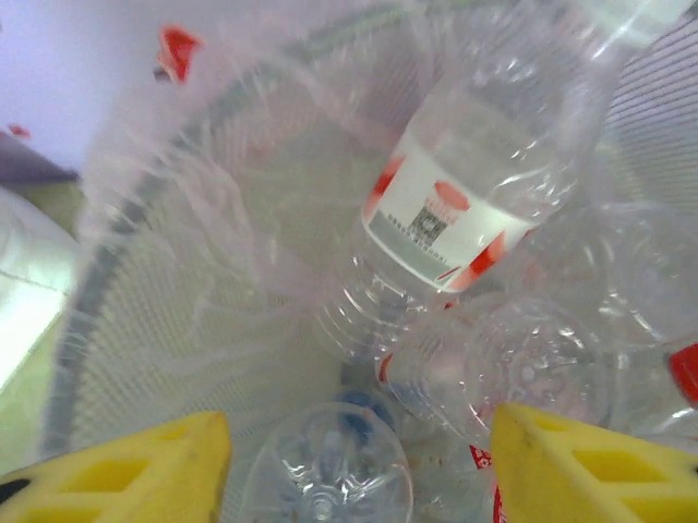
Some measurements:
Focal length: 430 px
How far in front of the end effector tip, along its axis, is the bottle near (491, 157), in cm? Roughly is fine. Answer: The bottle near (491, 157) is 7 centimetres ahead.
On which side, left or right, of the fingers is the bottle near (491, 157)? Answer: Right.
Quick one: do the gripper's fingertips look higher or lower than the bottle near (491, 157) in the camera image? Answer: In the camera image, the gripper's fingertips appear lower than the bottle near (491, 157).
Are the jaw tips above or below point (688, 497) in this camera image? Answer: The jaw tips appear above point (688, 497) in the camera image.
